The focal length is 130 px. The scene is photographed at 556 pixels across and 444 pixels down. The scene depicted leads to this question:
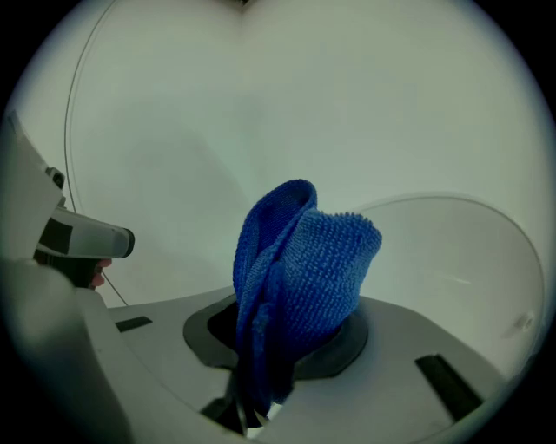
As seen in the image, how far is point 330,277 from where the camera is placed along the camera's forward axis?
4.7 centimetres

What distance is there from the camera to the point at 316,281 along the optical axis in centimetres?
4.8

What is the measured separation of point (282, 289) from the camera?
0.055 metres

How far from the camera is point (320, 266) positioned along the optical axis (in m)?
0.049

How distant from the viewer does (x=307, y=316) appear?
48 millimetres
